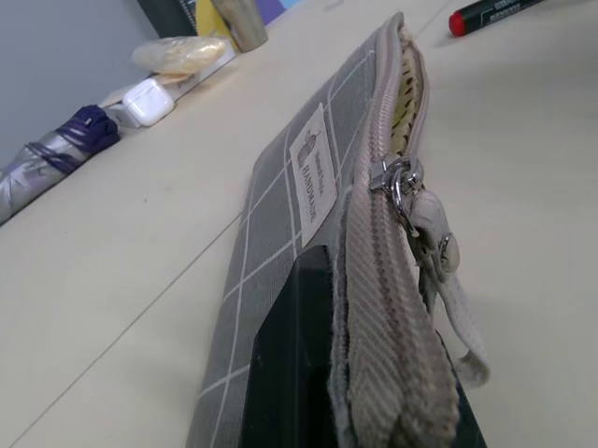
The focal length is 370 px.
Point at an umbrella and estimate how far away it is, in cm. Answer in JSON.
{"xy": [52, 168], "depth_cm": 43.4}
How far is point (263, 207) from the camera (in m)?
0.19
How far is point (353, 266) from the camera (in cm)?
6.7
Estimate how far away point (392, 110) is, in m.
0.10
